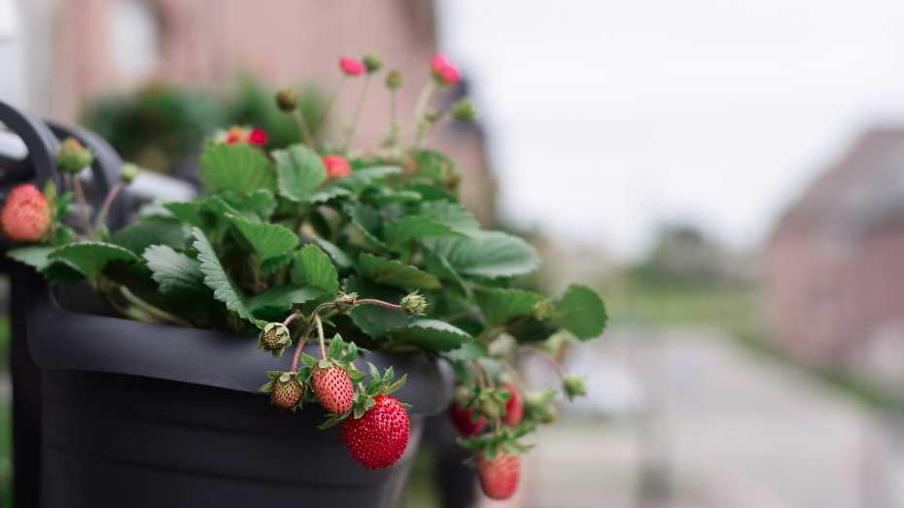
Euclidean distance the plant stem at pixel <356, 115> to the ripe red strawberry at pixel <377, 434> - 239 mm.
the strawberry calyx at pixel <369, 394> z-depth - 548 mm.
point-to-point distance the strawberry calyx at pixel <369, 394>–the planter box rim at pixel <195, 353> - 71 mm.
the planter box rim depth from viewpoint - 545 mm.
